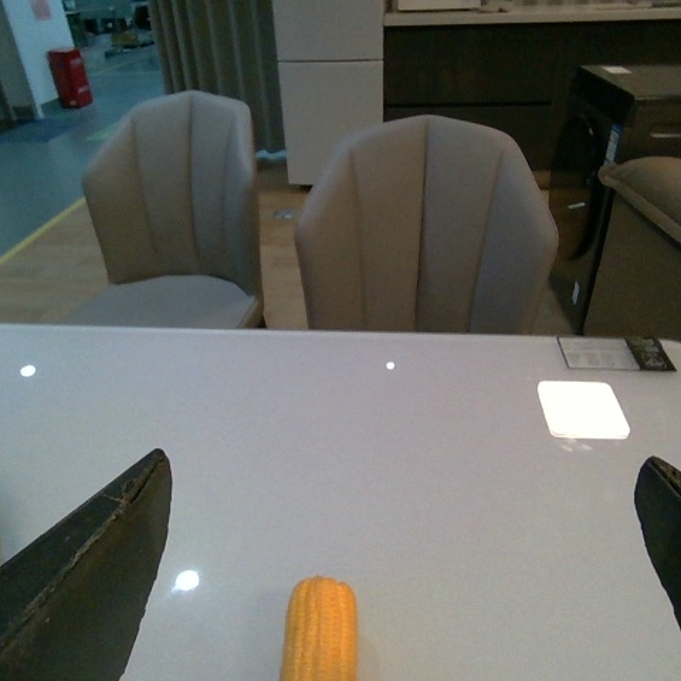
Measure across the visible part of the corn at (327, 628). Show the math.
Physical size ≈ 4.7 cm
Endpoints: (285, 628), (358, 628)
Size in pixels = 358 − 285 = 73 px
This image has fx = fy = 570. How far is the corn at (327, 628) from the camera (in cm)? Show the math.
Depth = focal length × physical size / size in pixels = 570 × 4.7 / 73 = 36.7 cm
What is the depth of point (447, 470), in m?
0.58
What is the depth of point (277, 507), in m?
0.55
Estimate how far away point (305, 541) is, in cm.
50.9
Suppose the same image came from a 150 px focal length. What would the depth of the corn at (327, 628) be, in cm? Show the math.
Depth = focal length × physical size / size in pixels = 150 × 4.7 / 73 = 9.7 cm
